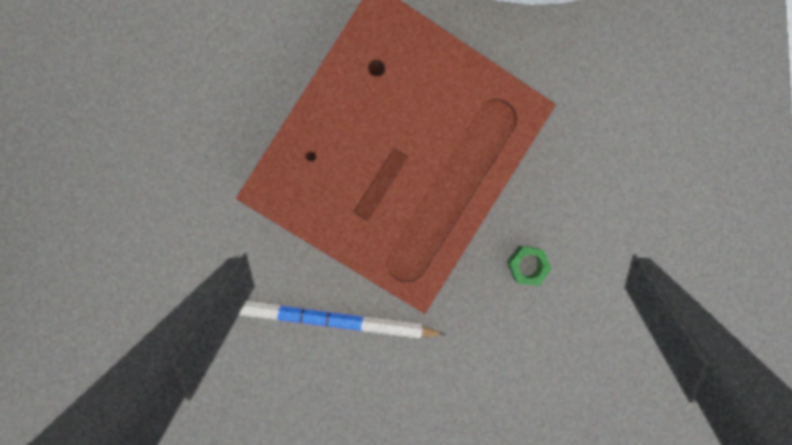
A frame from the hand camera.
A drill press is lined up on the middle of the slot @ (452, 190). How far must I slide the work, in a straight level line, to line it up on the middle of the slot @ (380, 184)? about 3 cm
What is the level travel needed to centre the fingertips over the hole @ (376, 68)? about 8 cm
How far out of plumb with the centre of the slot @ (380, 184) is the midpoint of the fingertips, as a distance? about 3 cm
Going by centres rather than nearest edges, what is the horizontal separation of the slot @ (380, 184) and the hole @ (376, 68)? about 5 cm
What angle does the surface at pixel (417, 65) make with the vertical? about 90°
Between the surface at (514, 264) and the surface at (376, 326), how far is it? about 8 cm
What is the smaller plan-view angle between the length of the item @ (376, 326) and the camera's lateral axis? about 9°
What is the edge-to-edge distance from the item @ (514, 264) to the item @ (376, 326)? about 5 cm
